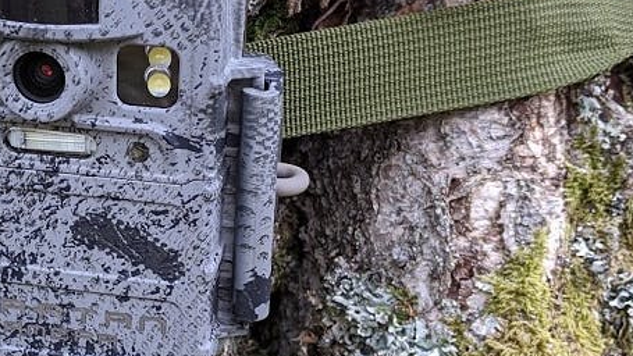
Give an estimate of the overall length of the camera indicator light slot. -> around 2.4 cm
